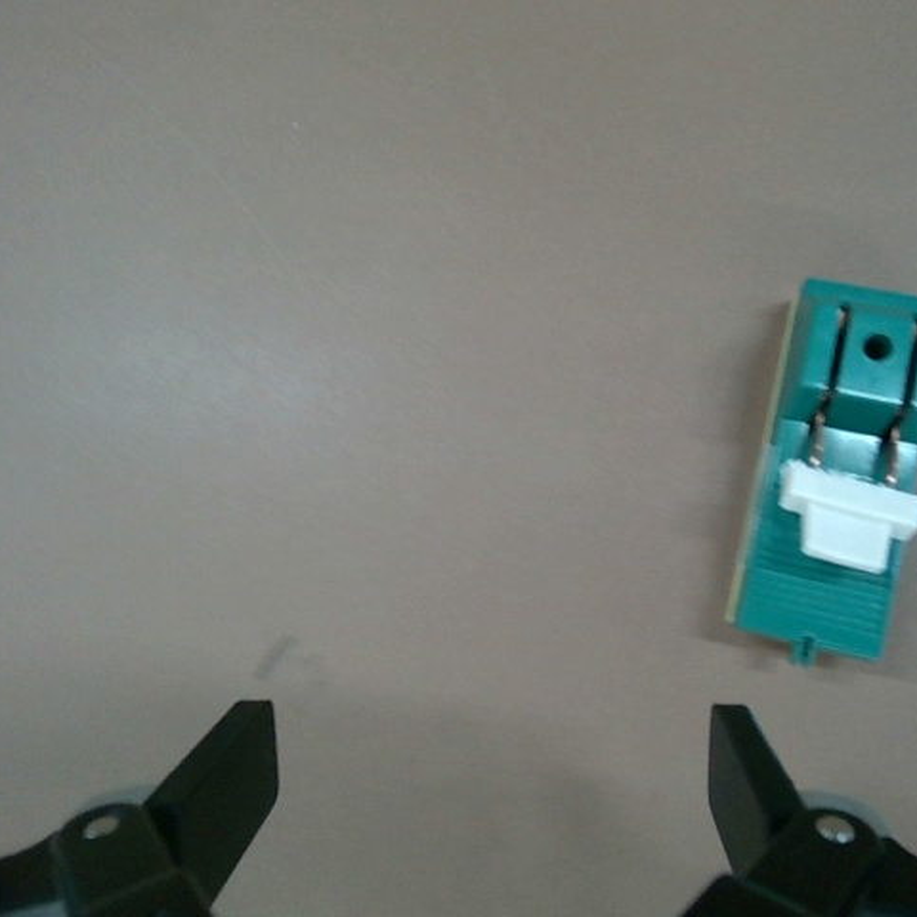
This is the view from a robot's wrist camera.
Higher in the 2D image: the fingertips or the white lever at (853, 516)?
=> The white lever at (853, 516).
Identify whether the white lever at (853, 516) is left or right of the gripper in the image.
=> Right.
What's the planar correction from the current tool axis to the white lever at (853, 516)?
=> Right: 10.0cm / up: 4.4cm.
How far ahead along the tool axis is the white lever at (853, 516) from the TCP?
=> 5.2cm.
